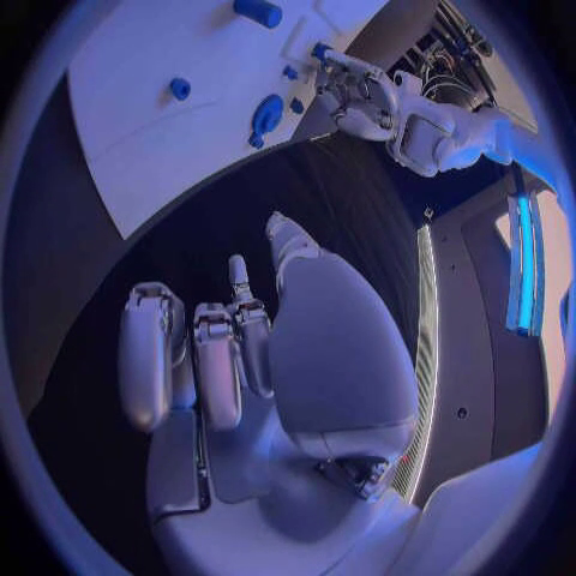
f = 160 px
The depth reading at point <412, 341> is 1.004 meters.
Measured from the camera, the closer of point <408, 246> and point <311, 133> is point <311, 133>.
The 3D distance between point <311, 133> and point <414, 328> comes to 1.367 meters.
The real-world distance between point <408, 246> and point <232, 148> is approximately 1.845 meters.
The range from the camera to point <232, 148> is 0.212 meters.
